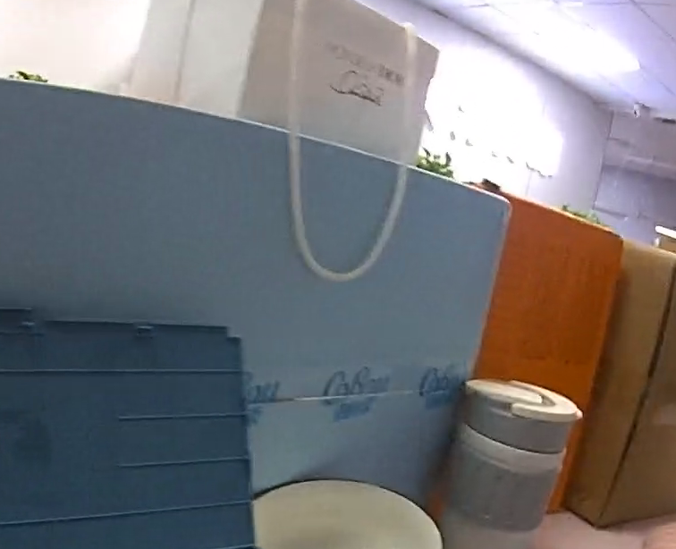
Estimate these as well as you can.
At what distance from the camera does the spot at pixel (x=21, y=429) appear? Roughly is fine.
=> It's roughly 22 cm from the lens.
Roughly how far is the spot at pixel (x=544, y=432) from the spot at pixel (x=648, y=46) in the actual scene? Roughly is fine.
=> Close to 462 cm.
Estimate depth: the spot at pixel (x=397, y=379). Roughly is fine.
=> Roughly 41 cm.
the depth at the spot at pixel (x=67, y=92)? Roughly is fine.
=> The spot at pixel (x=67, y=92) sits about 25 cm away.
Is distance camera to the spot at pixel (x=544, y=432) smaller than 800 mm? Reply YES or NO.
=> YES
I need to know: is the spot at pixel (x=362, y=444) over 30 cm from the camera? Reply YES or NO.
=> YES
